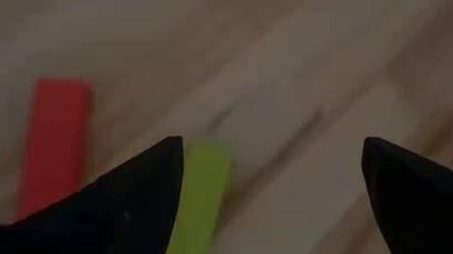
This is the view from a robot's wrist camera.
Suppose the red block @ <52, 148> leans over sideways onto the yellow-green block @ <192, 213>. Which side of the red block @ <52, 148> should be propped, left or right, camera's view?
Right.
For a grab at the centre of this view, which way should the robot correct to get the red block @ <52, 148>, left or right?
Left.
